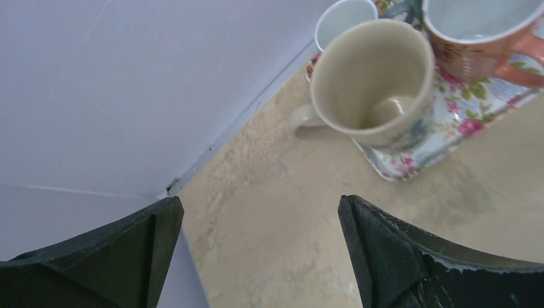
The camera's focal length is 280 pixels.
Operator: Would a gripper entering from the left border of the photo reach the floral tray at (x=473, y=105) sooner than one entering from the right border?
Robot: no
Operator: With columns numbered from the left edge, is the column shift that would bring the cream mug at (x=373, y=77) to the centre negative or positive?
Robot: negative
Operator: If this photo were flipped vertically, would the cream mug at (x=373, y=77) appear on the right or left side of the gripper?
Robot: right
